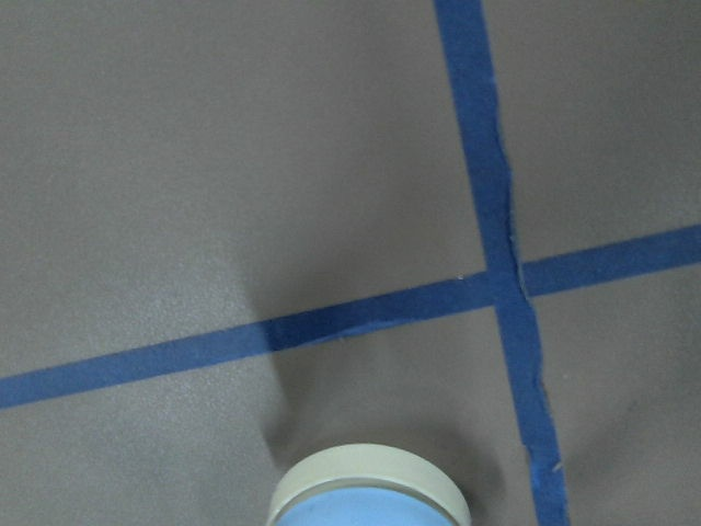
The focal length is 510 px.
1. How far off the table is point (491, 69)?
About 0.0 centimetres
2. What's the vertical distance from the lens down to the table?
About 14.0 centimetres
